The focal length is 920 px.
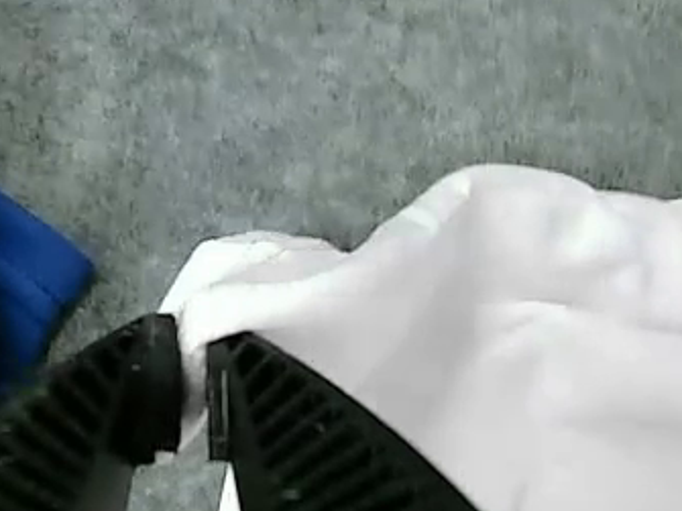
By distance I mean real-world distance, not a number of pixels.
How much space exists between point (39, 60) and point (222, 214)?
0.206 ft

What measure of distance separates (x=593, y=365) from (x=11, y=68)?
0.498 feet

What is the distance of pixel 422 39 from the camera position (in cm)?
23.0

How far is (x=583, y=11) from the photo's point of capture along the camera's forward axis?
23.3cm

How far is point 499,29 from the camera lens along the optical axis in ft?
0.76

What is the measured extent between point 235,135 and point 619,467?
0.11m

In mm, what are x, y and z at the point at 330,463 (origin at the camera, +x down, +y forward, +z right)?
(22, 99, -1)

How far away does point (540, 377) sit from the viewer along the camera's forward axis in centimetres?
18.6

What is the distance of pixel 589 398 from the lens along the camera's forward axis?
0.614ft

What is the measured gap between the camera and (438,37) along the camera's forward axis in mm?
230

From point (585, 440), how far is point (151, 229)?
104 mm

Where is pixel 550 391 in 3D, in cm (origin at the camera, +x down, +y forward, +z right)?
(2.6, 18.6, 3.9)

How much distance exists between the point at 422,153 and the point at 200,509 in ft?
0.32

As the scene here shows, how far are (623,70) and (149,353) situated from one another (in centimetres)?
15.3

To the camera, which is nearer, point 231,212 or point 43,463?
point 43,463

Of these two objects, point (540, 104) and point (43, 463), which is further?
point (540, 104)

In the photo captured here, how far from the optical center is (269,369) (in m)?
0.12

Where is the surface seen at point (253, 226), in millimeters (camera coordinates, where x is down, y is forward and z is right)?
(-7, 218, -21)

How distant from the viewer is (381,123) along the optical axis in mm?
225

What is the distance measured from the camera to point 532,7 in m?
0.23
